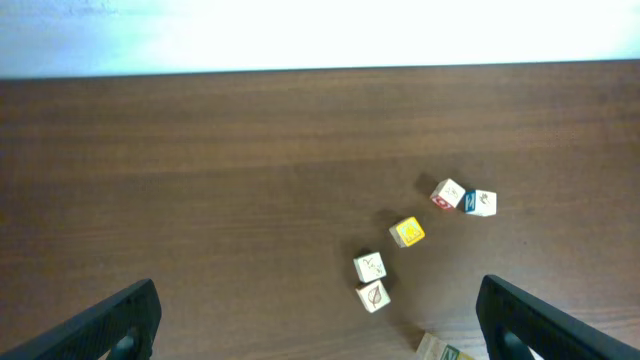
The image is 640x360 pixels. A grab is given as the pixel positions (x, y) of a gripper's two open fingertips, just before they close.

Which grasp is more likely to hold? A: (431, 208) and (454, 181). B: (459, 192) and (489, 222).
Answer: A

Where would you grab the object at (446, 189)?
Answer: [[429, 184], [458, 206]]

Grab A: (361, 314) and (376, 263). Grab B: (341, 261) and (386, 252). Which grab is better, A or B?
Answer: B

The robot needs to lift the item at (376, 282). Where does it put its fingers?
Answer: [[347, 284], [388, 278]]

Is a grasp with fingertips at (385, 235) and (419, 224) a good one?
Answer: Yes

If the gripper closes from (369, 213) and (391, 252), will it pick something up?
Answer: No

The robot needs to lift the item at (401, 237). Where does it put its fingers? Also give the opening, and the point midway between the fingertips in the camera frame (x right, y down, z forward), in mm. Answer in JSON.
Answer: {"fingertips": [[401, 261], [406, 206]], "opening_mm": 76, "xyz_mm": [114, 73, 451]}

